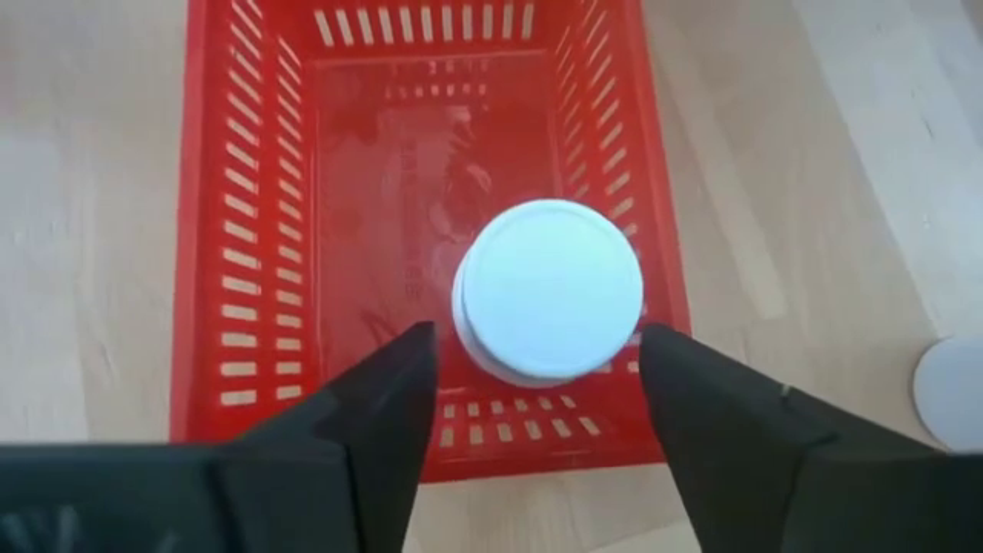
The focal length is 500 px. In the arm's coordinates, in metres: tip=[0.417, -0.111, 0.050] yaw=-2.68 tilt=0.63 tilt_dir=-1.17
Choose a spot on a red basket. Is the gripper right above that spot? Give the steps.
Red basket: pixel (231, 277)
Spot straight below the gripper: (538, 360)
Gap right in the image ~ -0.073 m
Gap up in the image ~ 0.021 m
Image right, in the arm's axes = (cos(yaw), sin(yaw)) = (cos(-2.68), sin(-2.68)) = (-0.895, -0.445)
Image up, in the arm's axes = (-sin(yaw), cos(yaw)) = (0.445, -0.895)
Move = gap right * image right + gap up * image up = -0.073 * (-0.895, -0.445) + 0.021 * (0.445, -0.895) = (0.075, 0.014) m
Target = tip + move = (0.417, -0.111) + (0.075, 0.014) = (0.492, -0.097) m
Distance to move = sqrt(0.075**2 + 0.014**2) = 0.076 m
Lined up (within 0.02 m)? 0.076 >= 0.02, so no
